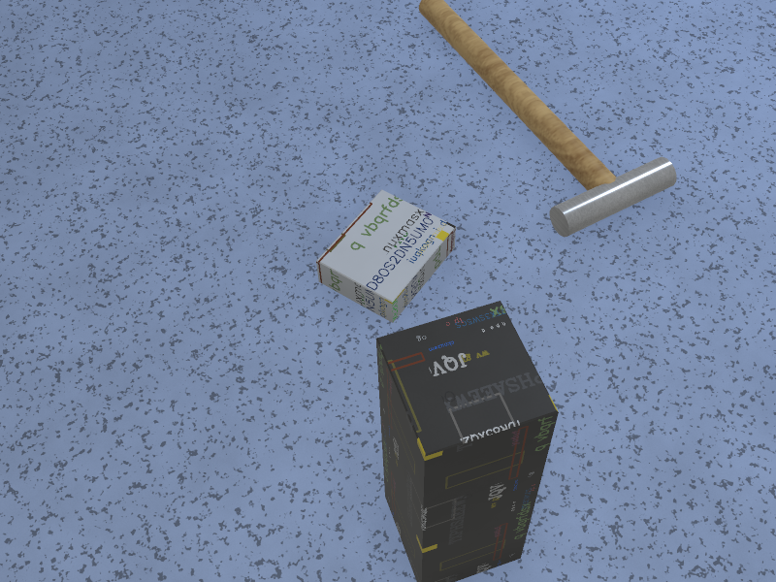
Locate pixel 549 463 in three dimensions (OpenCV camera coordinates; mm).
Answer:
(112, 120, 652)

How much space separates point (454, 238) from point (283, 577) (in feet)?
0.974

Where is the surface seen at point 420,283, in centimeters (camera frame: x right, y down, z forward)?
(2.5, -0.6, 73.5)

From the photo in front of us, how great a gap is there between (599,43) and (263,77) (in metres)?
0.328

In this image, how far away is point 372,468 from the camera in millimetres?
652

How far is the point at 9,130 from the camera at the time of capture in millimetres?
858

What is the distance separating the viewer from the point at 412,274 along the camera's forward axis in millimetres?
715

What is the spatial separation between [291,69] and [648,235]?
37.3cm

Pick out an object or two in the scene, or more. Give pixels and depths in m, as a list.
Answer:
- box (462, 440): 0.444 m

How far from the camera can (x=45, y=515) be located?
0.637 m

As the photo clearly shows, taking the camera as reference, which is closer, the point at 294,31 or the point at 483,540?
the point at 483,540

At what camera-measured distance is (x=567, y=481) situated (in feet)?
2.110

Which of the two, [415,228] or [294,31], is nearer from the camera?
[415,228]

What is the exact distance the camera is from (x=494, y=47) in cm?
91.3

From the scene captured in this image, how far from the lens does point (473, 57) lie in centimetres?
87.4

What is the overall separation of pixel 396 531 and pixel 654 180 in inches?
14.28

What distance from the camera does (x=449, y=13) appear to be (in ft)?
2.968

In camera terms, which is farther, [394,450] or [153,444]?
[153,444]
